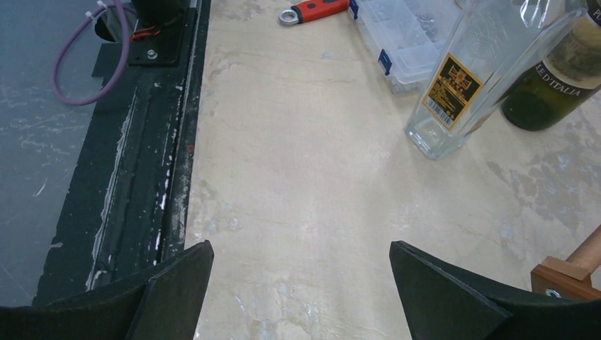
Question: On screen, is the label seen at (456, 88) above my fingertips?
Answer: Yes.

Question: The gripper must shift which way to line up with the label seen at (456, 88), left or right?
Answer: I'm going with right.

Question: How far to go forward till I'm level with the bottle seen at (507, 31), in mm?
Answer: 149 mm along the approach axis.

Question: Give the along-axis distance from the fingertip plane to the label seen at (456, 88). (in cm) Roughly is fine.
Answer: 18 cm along the approach axis.

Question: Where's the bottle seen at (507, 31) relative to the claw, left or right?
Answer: My answer: right.

